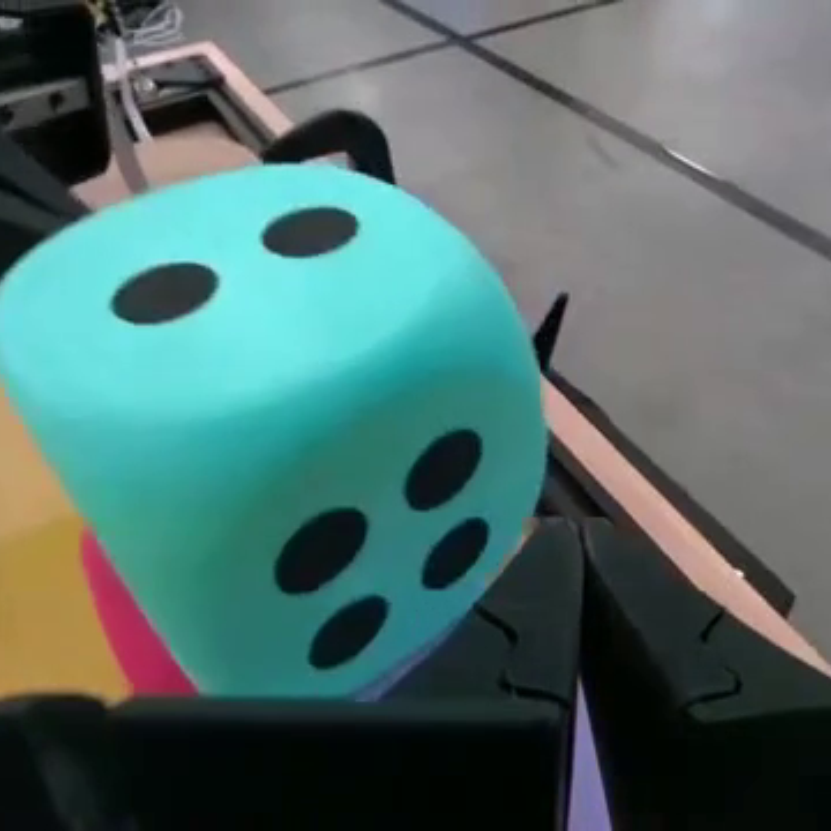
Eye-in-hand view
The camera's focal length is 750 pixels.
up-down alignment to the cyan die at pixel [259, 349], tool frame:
up: 26 millimeters
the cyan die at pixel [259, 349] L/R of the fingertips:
left
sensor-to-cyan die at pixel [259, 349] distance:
112 millimeters
